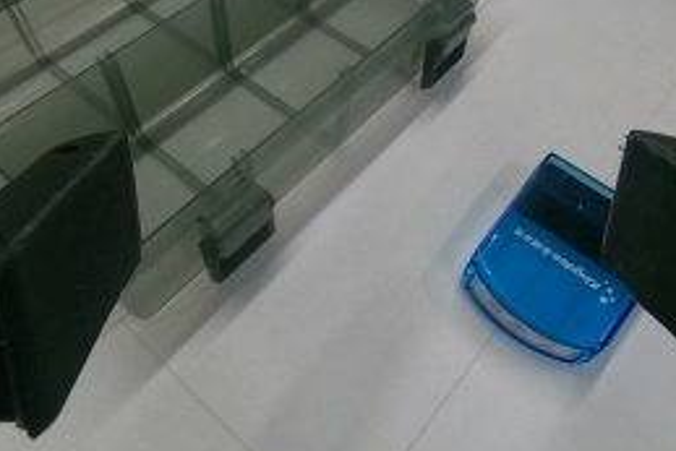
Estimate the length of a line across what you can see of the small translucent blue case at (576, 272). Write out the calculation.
Real size ≈ 4.7 cm
Endpoints: (500, 220), (631, 311)
Size in the image = √((631 - 500)² + (311 - 220)²) = 160 px
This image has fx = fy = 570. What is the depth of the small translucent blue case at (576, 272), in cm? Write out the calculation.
Depth = focal length · real size / size in the image = 570 · 4.7 / 160 = 16.7 cm
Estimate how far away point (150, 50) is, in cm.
20.0
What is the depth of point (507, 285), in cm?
17.6
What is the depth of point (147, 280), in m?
0.158
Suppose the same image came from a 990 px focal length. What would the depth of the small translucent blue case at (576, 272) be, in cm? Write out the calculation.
Depth = focal length · real size / size in the image = 990 · 4.7 / 160 = 29.1 cm
